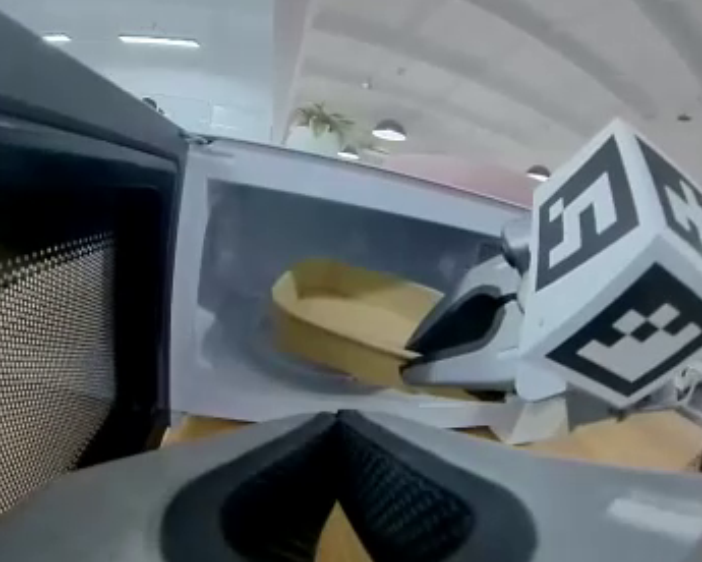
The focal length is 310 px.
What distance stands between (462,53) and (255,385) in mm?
4683

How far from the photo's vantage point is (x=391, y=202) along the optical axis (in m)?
0.23

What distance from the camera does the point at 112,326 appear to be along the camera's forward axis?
0.491 ft

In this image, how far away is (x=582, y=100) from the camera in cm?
362.8

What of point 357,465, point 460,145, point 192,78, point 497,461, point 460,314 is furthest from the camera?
point 460,145

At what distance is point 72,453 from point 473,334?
0.810 ft

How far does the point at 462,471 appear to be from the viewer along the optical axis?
0.207 feet

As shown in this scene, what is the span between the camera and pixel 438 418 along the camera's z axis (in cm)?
30.7

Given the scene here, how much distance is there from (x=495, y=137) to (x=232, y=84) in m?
4.76

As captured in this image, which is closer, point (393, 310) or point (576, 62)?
point (393, 310)

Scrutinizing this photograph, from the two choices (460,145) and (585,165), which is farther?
(460,145)

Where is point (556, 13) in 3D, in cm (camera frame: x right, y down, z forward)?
(217.2, -273.2, 222.2)

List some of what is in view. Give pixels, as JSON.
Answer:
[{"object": "container", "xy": [338, 318]}]

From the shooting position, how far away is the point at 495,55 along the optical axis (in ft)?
10.76

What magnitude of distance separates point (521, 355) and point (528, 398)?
0.03 metres

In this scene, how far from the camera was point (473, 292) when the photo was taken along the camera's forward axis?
201 mm

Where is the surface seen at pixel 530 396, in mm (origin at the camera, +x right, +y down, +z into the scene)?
(79, 51, 123)

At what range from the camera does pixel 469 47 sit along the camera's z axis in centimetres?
324.7
